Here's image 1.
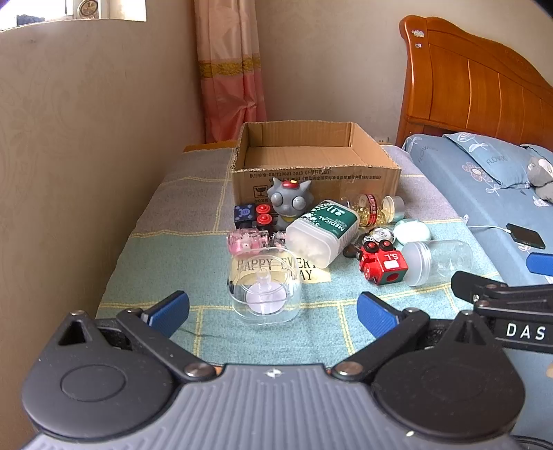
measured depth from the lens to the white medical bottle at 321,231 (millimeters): 295
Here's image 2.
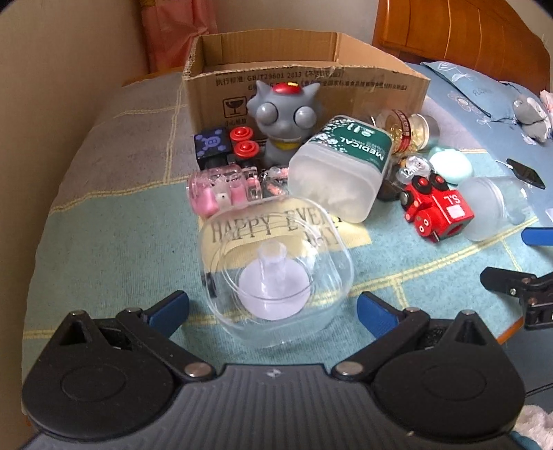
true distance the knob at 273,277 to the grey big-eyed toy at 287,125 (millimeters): 108
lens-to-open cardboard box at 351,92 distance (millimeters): 209
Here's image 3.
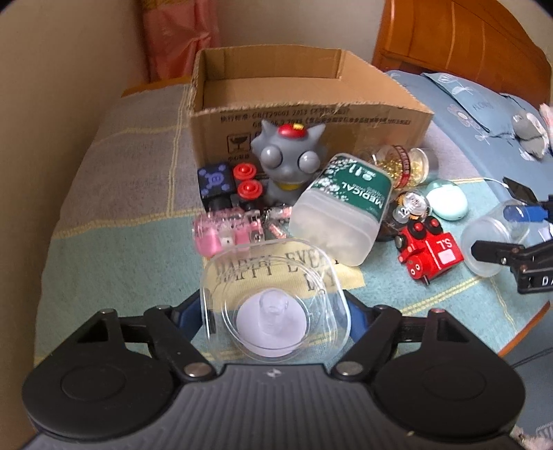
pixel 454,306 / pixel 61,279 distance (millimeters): 349
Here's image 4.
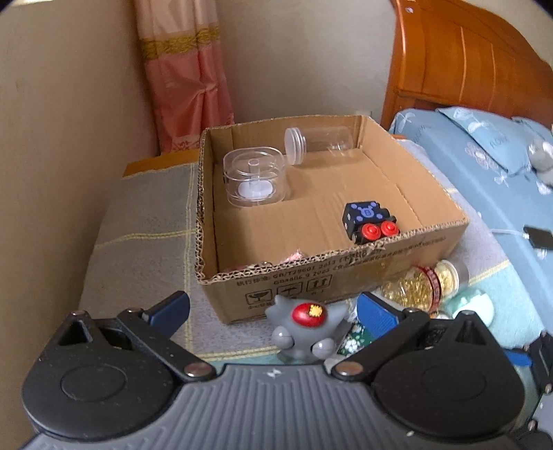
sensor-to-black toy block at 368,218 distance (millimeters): 246
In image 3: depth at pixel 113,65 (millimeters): 413
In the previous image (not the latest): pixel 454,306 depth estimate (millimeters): 177
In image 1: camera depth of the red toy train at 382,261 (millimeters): 277
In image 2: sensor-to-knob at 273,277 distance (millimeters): 160
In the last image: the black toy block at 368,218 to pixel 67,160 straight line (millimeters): 424
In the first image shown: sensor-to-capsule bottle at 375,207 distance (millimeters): 337
